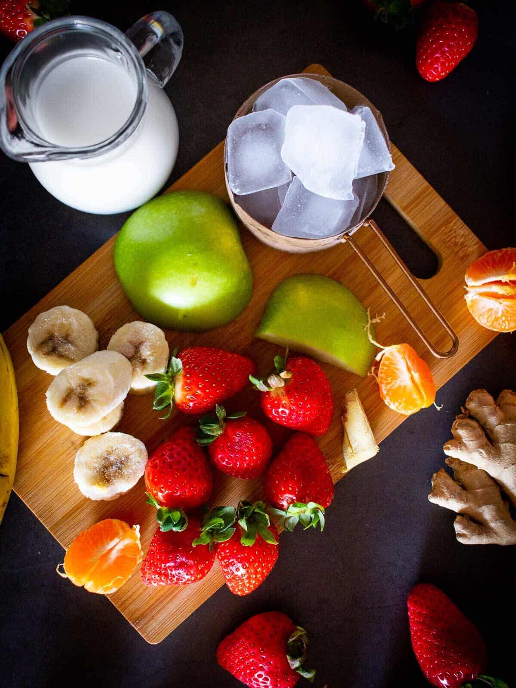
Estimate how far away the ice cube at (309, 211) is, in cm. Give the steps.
Edge pixels: (282, 203), (349, 224)
True size ~ 3.3 cm
Size in pixels = sqrt((349 - 282)**2 + (224 - 203)**2) = 70 px
Focal length ~ 550 px
Distance = focal length * true size / size in pixels = 550 * 3.3 / 70 = 25.9 cm
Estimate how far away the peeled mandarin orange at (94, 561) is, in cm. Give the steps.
Edge pixels: (125, 522), (83, 588)
True size ~ 3.8 cm
Size in pixels = sqrt((125 - 83)**2 + (588 - 522)**2) = 78 px
Distance = focal length * true size / size in pixels = 550 * 3.8 / 78 = 26.8 cm
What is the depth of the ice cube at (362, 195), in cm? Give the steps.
Edge pixels: (364, 177), (356, 225)
True size ~ 2.3 cm
Size in pixels = sqrt((364 - 356)**2 + (225 - 177)**2) = 49 px
Distance = focal length * true size / size in pixels = 550 * 2.3 / 49 = 25.8 cm
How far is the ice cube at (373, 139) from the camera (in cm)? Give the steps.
Edge pixels: (363, 105), (367, 177)
True size ~ 3.3 cm
Size in pixels = sqrt((367 - 363)**2 + (177 - 105)**2) = 72 px
Distance = focal length * true size / size in pixels = 550 * 3.3 / 72 = 25.2 cm
